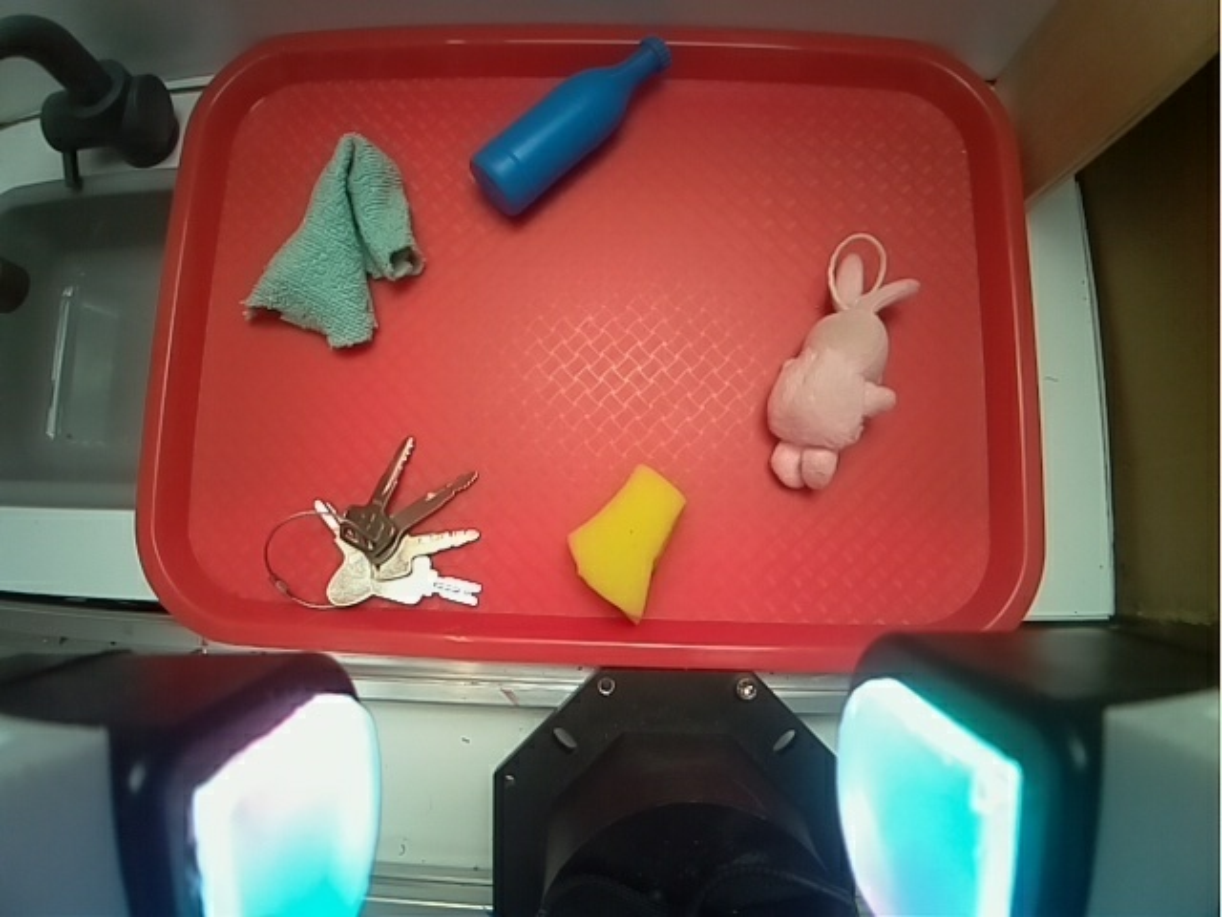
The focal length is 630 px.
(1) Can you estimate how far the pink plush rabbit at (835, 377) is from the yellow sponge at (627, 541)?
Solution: 11.9 cm.
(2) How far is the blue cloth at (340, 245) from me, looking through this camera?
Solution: 30.4 cm.
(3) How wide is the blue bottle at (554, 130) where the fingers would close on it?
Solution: 3.4 cm.
